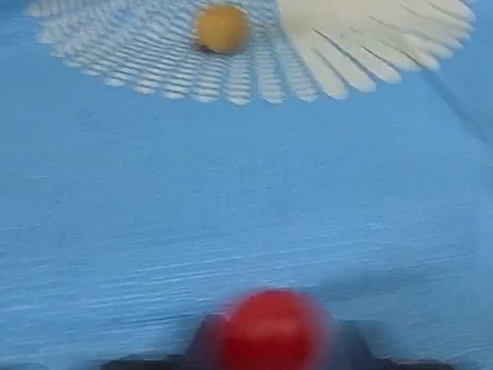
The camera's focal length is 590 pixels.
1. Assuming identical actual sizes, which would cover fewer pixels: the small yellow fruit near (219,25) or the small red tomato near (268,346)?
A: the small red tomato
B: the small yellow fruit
B
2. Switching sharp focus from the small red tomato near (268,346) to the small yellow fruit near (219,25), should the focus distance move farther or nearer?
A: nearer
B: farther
B
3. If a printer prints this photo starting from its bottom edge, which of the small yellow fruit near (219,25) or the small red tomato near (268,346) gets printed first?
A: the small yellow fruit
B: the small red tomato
B
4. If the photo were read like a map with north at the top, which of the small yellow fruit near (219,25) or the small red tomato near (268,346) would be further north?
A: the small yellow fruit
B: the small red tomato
A
